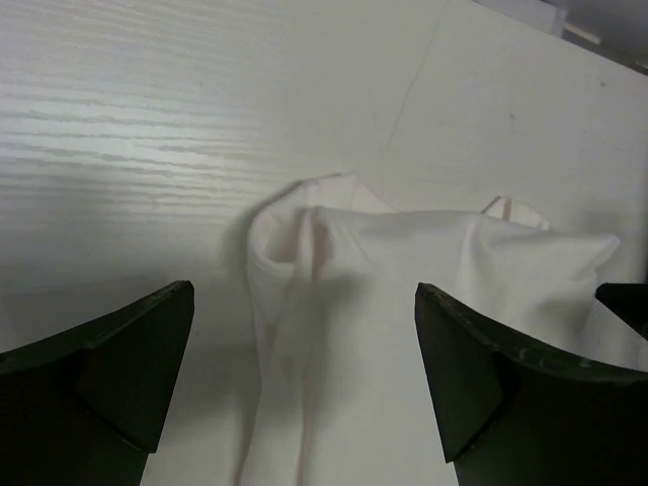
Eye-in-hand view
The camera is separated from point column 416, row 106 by 0.239 m.
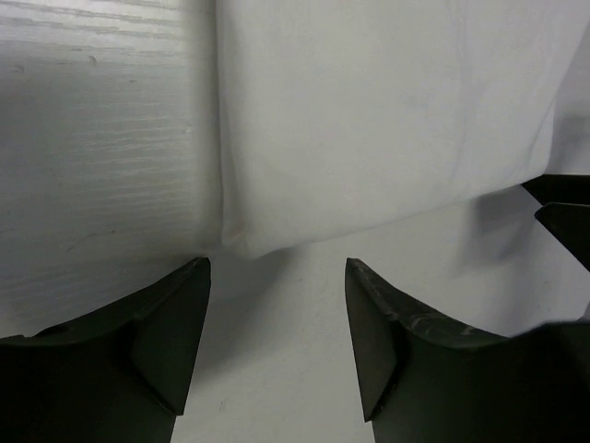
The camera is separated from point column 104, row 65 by 0.106 m.
